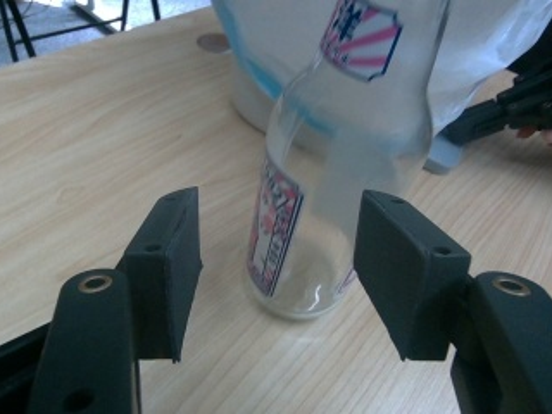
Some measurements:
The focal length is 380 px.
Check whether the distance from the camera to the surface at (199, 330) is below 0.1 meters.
nope
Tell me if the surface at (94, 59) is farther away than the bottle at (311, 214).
yep
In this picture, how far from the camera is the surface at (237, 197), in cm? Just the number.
28
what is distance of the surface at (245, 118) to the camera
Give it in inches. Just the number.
13
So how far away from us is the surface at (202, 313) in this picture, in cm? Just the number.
22
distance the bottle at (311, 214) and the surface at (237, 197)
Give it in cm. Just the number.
13
